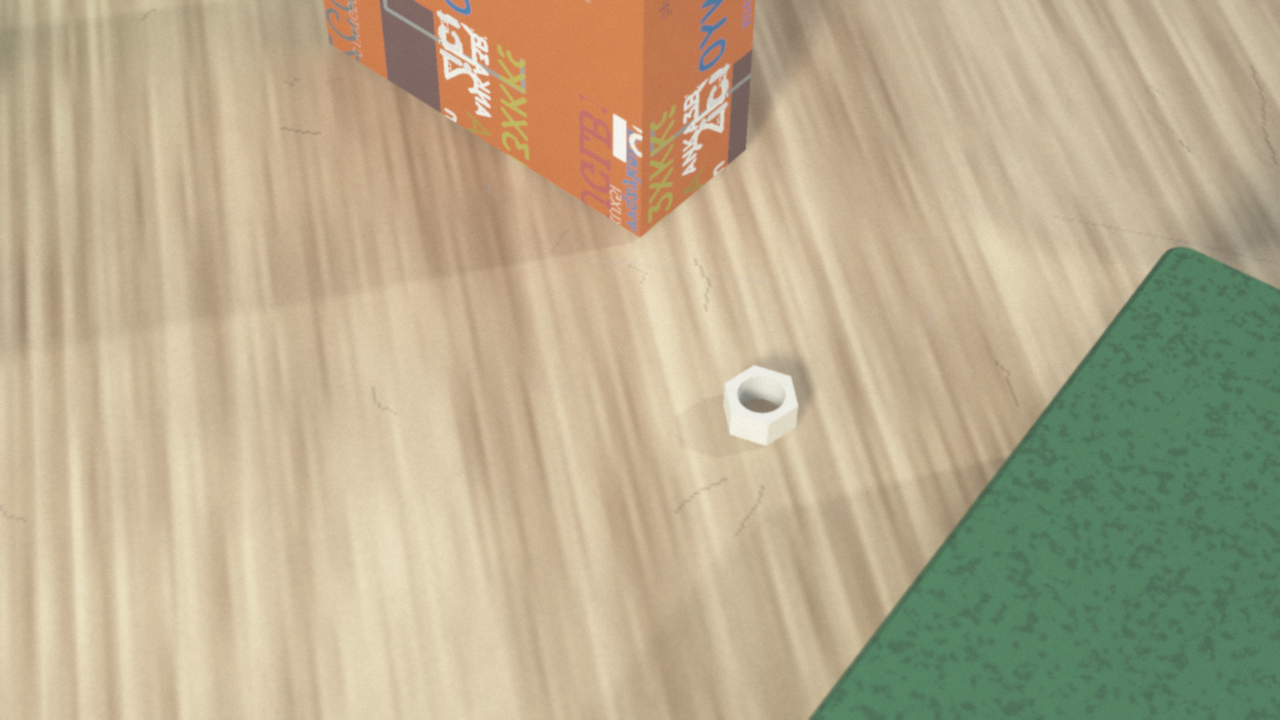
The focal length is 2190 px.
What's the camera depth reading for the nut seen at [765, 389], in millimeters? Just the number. 316
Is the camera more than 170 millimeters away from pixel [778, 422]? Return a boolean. true
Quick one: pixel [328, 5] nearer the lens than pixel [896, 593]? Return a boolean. false
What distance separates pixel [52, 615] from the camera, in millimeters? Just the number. 292
